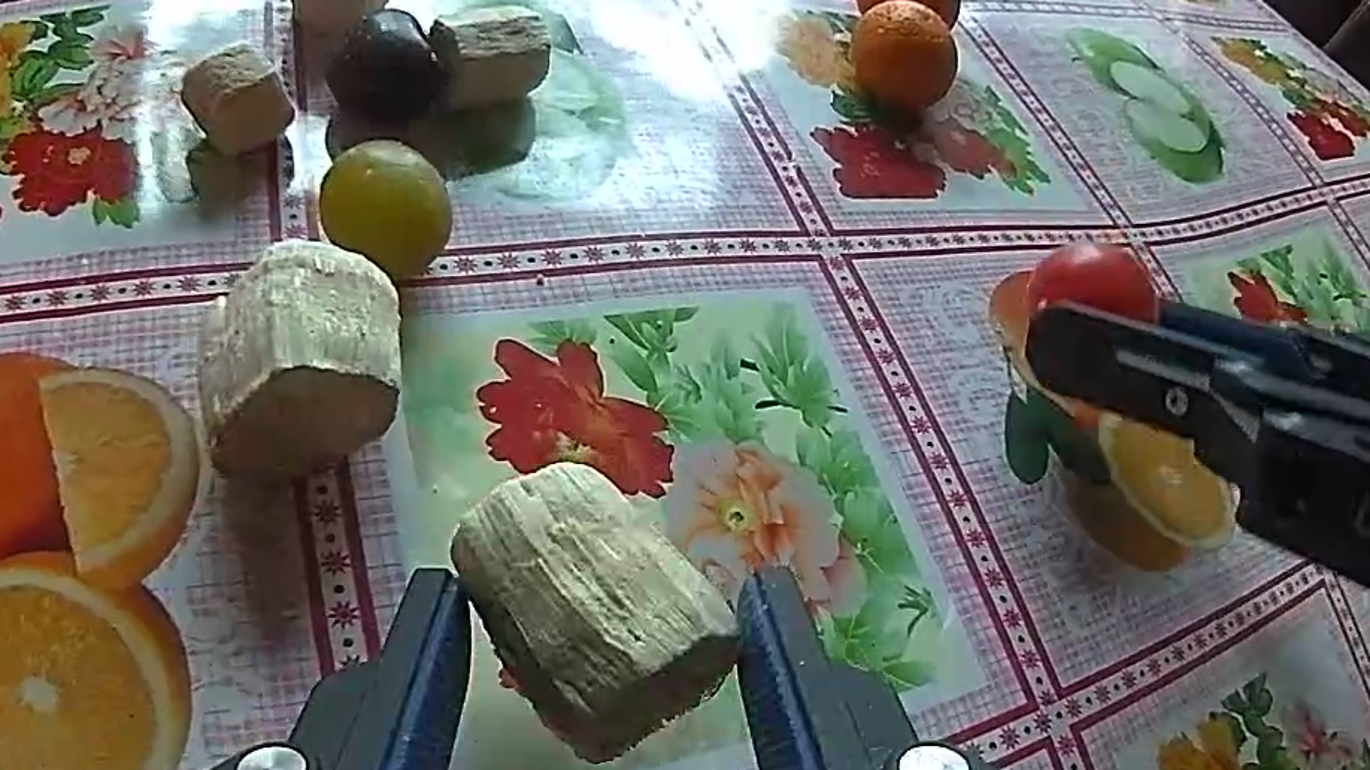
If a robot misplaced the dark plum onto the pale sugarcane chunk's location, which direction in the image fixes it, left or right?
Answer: left
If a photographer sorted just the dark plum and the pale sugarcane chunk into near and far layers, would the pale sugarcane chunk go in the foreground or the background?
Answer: the foreground
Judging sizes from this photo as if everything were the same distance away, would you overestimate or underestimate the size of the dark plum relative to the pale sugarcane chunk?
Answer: underestimate
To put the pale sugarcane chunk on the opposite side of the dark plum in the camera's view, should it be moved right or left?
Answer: left
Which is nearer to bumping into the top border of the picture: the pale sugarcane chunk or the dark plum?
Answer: the dark plum
